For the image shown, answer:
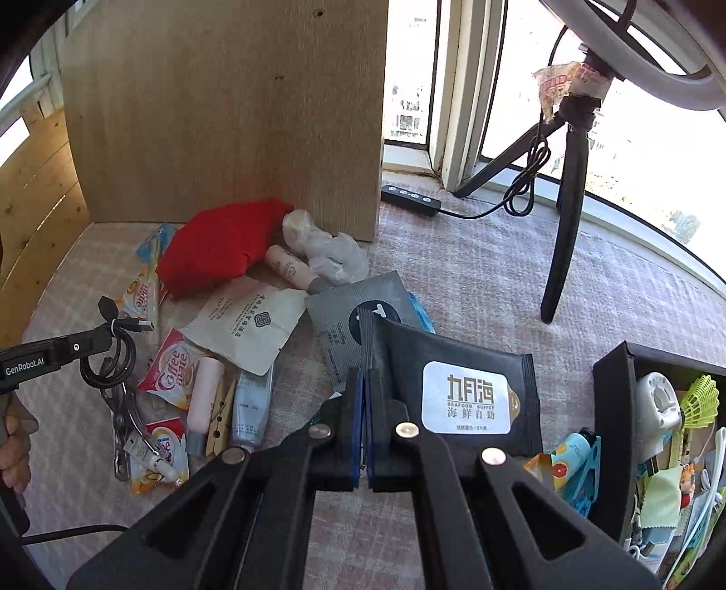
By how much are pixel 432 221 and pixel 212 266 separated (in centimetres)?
21.3

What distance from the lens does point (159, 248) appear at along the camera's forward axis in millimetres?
257

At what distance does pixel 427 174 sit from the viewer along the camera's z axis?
31.8 cm

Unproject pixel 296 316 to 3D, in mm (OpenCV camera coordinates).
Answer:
(-49, 10, 201)

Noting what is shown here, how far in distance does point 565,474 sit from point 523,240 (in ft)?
0.759

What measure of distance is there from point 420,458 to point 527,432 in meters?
0.137

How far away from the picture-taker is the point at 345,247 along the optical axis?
21.7 cm

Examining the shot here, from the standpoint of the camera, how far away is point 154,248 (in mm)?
256

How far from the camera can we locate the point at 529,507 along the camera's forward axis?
47 millimetres

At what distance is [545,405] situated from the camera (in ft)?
0.553

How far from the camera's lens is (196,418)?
0.506ft

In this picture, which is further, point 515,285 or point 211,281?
point 515,285

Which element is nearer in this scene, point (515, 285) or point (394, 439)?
point (394, 439)

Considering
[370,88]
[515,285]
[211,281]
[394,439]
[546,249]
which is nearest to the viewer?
[394,439]

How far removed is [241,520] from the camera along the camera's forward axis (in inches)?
1.95

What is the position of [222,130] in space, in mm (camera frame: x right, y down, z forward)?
(-131, -159, 198)

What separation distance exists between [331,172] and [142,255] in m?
0.250
